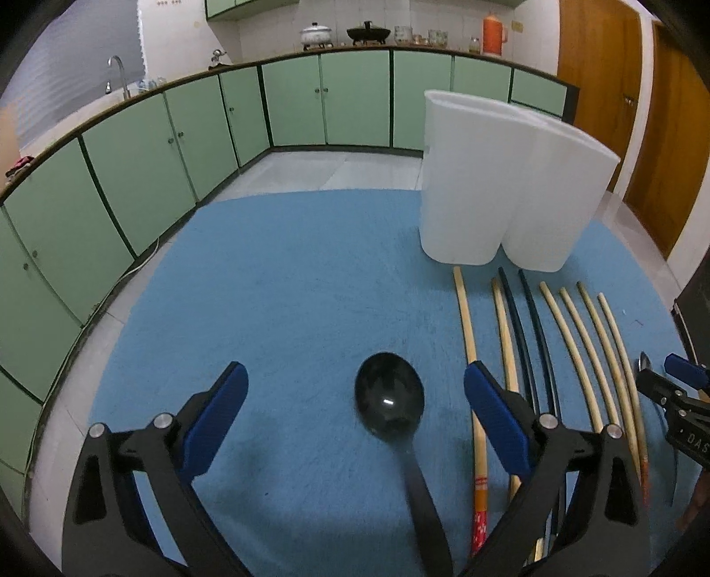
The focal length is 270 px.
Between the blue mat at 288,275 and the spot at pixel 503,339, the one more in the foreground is the spot at pixel 503,339.
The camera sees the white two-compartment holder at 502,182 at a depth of 14.6 centimeters.
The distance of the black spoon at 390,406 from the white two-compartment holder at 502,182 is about 14.8 centimeters.
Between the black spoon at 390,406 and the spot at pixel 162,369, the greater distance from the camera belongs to the spot at pixel 162,369.
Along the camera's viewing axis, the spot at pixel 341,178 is 146.7 centimeters out.
